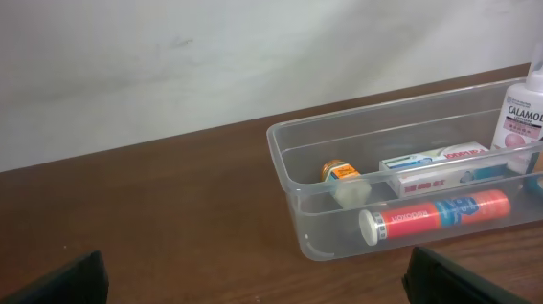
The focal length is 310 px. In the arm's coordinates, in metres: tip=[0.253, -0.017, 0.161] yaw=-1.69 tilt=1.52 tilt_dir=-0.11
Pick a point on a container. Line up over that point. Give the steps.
Container: pixel (366, 135)
Spot straight below the gripper: below the picture
Error right in the picture ≈ 0.112 m
Error up in the picture ≈ 0.266 m
Picture right, in the arm's axes = (cos(yaw), sin(yaw)) = (cos(-1.69), sin(-1.69)) = (-0.119, -0.993)
Picture up, in the arm's axes = (-sin(yaw), cos(yaw)) = (0.993, -0.119)
Move = error right × picture right + error up × picture up = 0.112 × (-0.119, -0.993) + 0.266 × (0.993, -0.119) = (0.251, -0.143) m
New position = tip + move = (0.253, -0.017) + (0.251, -0.143) = (0.504, -0.160) m
Distance to move = √(0.251² + (-0.143)²) = 0.289 m
Lined up to begin with (within 0.02 m)? 0.289 ≥ 0.02, so no
